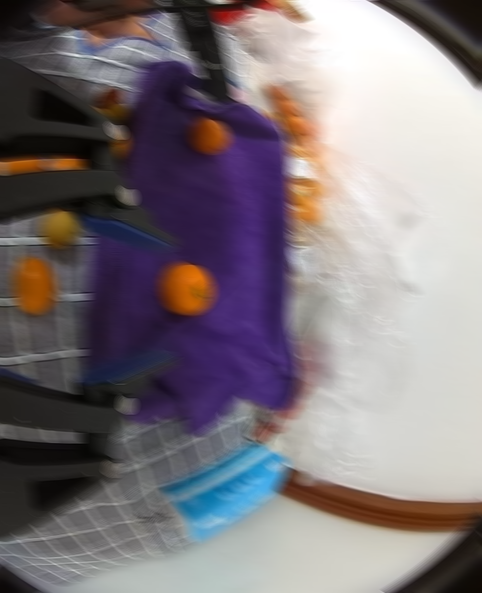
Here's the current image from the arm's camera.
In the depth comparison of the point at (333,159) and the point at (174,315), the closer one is the point at (174,315).
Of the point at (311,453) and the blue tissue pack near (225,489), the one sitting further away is the point at (311,453).
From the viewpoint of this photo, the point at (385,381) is 17 cm away.
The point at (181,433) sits 21 cm from the camera.
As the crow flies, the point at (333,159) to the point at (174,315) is 36 cm.
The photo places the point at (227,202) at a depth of 24 cm.
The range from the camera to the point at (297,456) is 35 cm.
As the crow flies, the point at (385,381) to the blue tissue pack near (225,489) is 20 cm.
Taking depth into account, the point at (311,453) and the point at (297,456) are 6 cm apart.
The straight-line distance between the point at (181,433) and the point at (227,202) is 26 cm.
